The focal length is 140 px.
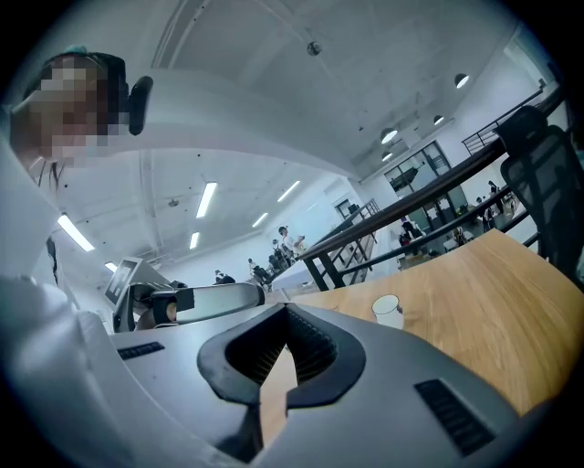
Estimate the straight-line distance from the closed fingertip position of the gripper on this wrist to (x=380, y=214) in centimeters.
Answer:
72.4

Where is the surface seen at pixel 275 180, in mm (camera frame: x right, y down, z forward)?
(-564, -1955, 4755)

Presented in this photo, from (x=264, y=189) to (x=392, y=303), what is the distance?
5.010 metres

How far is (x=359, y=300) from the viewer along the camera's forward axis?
0.530 metres

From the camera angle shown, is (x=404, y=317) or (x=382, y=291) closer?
(x=404, y=317)

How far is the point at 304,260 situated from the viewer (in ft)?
3.343

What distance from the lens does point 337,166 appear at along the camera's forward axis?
9.928 ft

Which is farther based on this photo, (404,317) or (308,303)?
(308,303)

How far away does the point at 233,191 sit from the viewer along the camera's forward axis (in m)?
3.938

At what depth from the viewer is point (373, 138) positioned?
12.522 ft

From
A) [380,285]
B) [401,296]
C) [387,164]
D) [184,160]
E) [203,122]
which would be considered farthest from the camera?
[387,164]

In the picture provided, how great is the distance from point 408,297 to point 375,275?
1486 millimetres

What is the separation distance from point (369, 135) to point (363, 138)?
0.211 metres

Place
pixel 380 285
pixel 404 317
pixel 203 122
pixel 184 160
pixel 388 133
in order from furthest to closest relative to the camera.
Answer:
pixel 388 133
pixel 184 160
pixel 203 122
pixel 380 285
pixel 404 317

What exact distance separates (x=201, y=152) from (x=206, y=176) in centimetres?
76.3

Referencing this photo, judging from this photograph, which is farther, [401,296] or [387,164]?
[387,164]

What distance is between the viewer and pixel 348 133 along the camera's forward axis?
3185 mm

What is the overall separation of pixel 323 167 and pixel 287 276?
2.267m

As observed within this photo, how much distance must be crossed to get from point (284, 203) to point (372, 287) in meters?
5.301

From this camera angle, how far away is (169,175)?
2.225 m

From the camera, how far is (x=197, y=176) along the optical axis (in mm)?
2798

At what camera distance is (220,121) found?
2.887 feet

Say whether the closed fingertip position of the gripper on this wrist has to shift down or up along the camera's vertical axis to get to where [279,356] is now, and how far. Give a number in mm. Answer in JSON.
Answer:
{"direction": "down", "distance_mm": 426}

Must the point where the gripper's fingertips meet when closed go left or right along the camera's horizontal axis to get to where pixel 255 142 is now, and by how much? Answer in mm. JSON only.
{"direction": "left", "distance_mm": 341}

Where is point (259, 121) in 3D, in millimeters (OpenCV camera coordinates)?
(-355, -1298, 1296)

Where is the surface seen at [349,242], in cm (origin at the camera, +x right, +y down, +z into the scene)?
(34.6, 4.6, 78.5)

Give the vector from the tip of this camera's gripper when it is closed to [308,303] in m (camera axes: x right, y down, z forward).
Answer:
(0.116, 0.358, 0.676)
